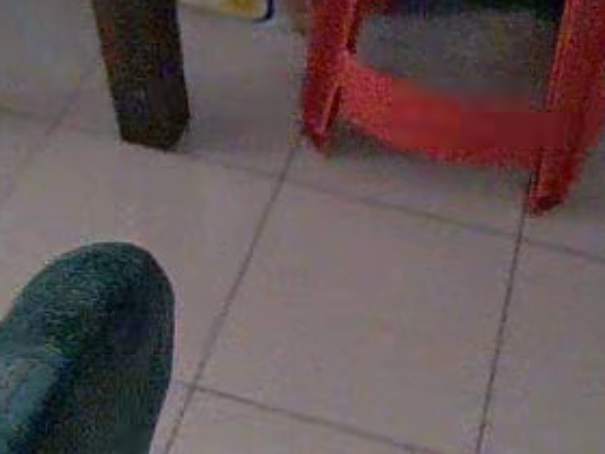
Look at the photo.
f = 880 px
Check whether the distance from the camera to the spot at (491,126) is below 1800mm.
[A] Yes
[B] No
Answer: A
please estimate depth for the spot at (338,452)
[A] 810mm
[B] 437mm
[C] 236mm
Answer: A
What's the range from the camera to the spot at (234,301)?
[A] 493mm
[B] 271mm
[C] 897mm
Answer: C
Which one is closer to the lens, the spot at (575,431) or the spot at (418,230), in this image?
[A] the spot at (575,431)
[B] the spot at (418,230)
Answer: A
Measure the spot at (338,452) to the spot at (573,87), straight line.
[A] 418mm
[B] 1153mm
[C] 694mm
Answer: A
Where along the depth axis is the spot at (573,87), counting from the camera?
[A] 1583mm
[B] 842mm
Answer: B
